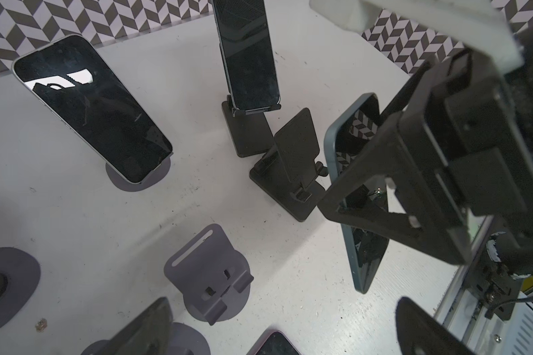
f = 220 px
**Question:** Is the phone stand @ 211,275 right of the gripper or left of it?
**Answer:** left

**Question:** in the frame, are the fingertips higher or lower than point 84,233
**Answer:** Lower.

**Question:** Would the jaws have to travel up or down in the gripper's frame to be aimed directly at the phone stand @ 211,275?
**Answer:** down

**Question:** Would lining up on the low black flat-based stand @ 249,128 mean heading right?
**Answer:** No.

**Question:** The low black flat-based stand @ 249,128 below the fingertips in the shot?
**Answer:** No.

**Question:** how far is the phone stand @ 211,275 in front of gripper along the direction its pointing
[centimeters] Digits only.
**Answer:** 9.8

